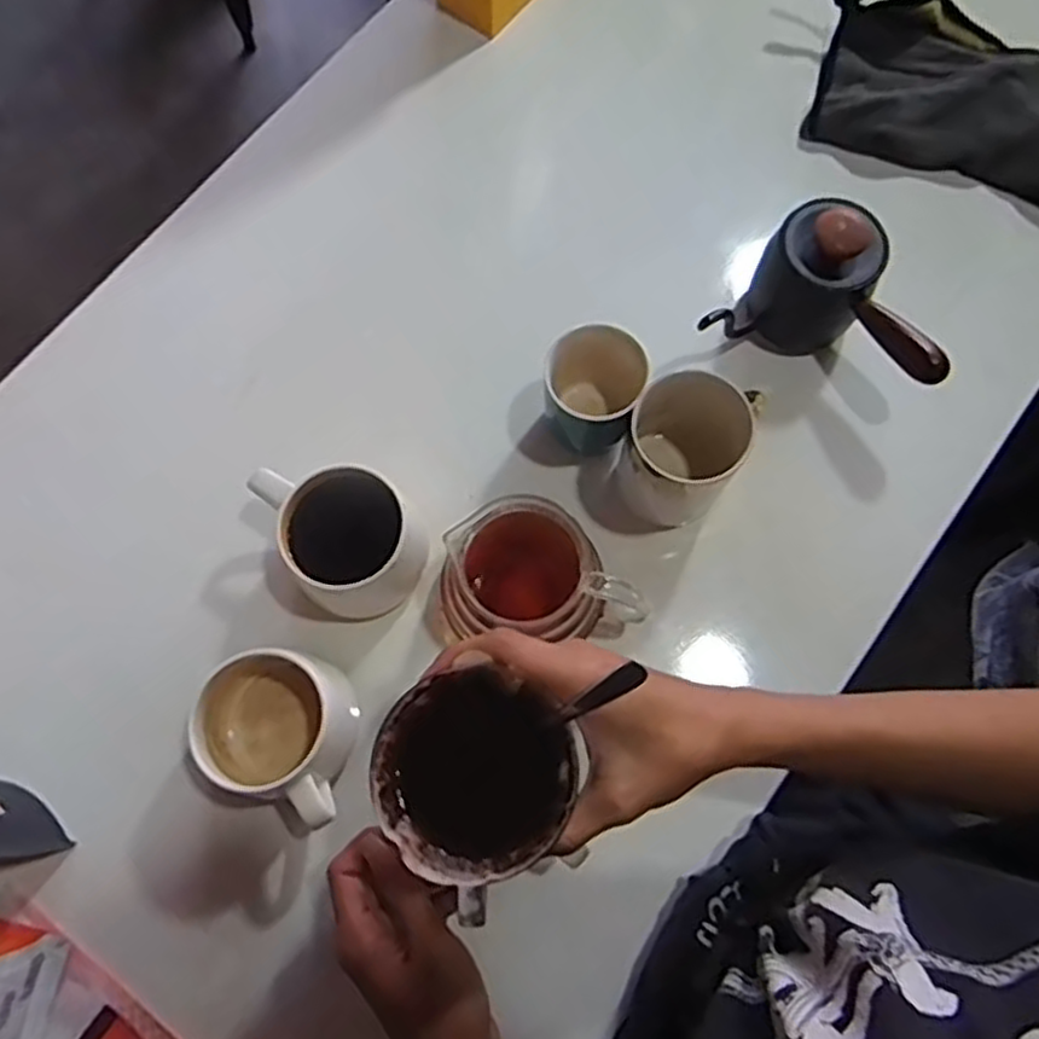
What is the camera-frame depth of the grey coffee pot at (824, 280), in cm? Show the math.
Edge pixels: (698, 321), (950, 372)
Real size parallel to the image plane ≈ 17.3 cm
Apparent size = √((950 − 698)² + (372 − 321)²) = 257 px
Focal length ≈ 830 px
Depth = focal length × real size / apparent size = 830 × 17.3 / 257 = 55.9 cm
